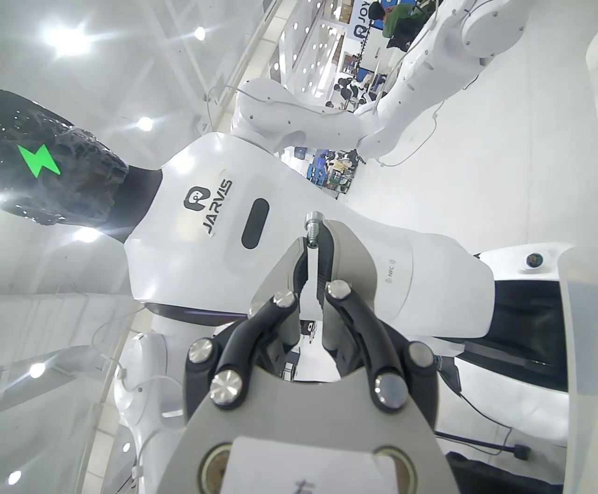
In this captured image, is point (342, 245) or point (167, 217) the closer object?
point (342, 245)

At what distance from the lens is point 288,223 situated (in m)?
0.328

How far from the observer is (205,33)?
3.675 meters

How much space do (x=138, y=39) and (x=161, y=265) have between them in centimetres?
447.0

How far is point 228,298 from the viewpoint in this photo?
0.945ft

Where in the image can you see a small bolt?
(312,228)

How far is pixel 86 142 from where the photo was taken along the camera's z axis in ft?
0.961

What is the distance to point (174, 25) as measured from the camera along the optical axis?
3.162m

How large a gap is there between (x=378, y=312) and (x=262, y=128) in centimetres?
39.1

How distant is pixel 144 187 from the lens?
1.080 ft

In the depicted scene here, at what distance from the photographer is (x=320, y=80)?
5.398 m

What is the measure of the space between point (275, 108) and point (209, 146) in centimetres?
16.2

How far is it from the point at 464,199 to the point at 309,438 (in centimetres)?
195.5

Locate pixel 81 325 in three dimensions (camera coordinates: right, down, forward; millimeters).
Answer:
(-4134, 1606, 3712)

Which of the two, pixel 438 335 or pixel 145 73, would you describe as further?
pixel 145 73

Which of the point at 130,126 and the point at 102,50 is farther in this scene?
the point at 130,126

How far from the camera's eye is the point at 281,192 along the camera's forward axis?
1.070 feet

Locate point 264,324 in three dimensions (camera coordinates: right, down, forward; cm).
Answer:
(-1.5, 3.1, 7.9)
